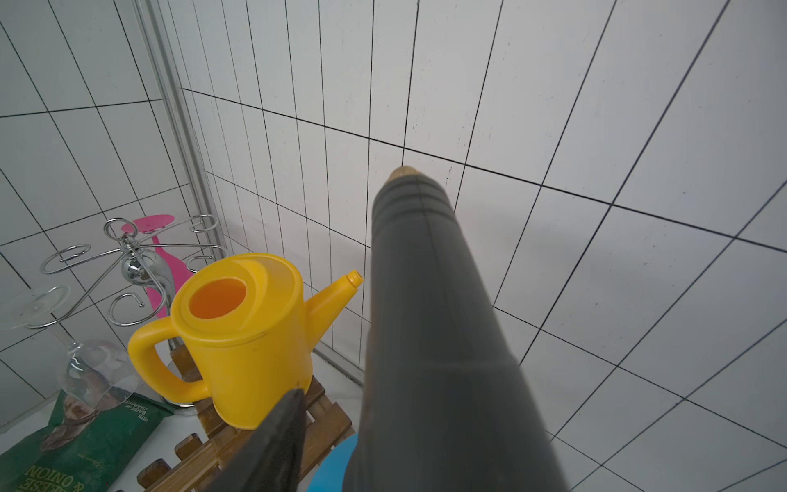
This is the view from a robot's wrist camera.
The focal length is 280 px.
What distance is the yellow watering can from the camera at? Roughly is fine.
~197 mm.

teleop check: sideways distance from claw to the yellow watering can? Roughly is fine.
100 mm to the left.

